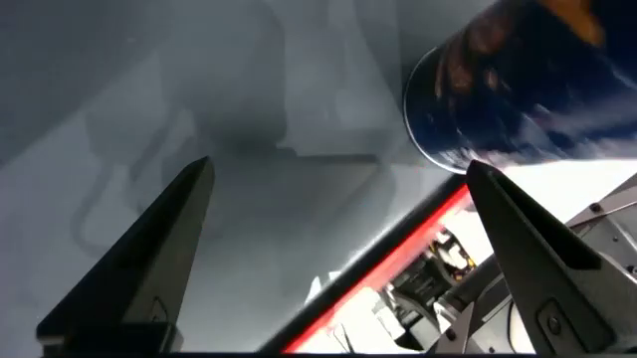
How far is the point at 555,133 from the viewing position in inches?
3.61

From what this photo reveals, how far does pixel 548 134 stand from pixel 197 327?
15.9cm

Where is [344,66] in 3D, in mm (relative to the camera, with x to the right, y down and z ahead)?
(14, -60, 161)

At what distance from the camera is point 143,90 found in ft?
0.496

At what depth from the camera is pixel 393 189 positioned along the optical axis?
0.163 m

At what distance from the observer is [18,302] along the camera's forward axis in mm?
145

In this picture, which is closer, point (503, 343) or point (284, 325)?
point (284, 325)

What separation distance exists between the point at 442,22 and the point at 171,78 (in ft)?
0.452

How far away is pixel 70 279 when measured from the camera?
14.7 centimetres

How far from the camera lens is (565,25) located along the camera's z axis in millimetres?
73

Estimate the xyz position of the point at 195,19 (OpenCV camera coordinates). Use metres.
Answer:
(-0.058, -0.080, 0.154)

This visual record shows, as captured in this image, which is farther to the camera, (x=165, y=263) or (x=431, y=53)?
(x=431, y=53)

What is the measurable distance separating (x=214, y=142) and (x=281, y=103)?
3.7cm

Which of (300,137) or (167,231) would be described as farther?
(300,137)

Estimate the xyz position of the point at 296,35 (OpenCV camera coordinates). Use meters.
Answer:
(-0.010, -0.074, 0.159)

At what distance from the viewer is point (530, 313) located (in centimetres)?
9.3

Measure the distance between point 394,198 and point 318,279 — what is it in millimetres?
55

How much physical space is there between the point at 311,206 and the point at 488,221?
0.254 ft

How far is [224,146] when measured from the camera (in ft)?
0.509

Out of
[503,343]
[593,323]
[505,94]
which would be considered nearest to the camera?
[593,323]

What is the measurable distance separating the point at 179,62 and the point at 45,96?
0.061m

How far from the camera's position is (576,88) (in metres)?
0.076

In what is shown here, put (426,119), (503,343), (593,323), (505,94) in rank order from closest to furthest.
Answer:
(593,323) → (505,94) → (426,119) → (503,343)
